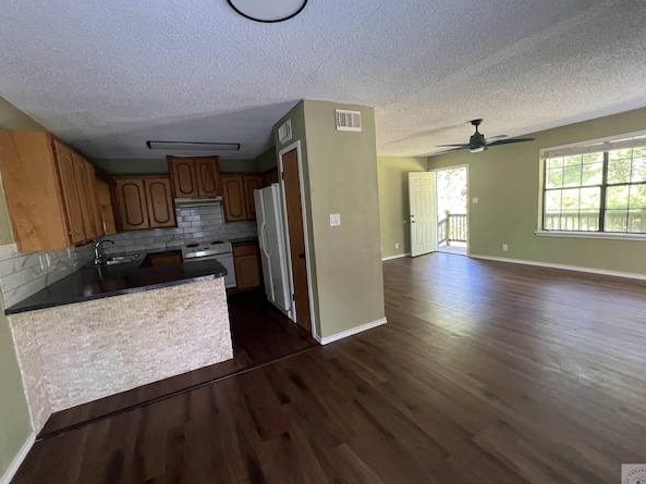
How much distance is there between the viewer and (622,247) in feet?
13.9

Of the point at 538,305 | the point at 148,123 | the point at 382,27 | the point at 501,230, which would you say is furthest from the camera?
the point at 501,230

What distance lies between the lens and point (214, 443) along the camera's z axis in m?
1.67

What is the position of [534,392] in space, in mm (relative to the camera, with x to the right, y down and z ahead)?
(1481, 1056, 1963)

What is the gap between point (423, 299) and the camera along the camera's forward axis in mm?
3863

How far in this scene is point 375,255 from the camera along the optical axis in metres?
3.06

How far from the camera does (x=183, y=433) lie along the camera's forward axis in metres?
1.75

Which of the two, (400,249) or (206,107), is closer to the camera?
(206,107)

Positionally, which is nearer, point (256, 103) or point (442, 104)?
point (256, 103)

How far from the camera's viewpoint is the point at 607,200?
4.41 m

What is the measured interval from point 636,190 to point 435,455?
5.10 meters

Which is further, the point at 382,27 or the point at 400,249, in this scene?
the point at 400,249

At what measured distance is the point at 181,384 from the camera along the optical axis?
2.26 m

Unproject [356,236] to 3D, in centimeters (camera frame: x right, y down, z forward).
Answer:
(35, -6, 292)

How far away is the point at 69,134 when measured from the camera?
2897 mm

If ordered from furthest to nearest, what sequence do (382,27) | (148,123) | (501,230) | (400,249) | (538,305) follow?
1. (400,249)
2. (501,230)
3. (538,305)
4. (148,123)
5. (382,27)

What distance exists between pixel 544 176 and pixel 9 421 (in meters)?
7.13

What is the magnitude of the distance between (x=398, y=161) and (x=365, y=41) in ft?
16.8

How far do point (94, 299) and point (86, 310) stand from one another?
0.11 metres

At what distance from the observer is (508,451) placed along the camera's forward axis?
1.52m

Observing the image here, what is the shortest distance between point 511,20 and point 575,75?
152 centimetres

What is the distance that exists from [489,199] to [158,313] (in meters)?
6.16

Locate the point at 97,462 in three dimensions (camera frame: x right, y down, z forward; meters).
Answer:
(-1.34, 1.31, 1.57)
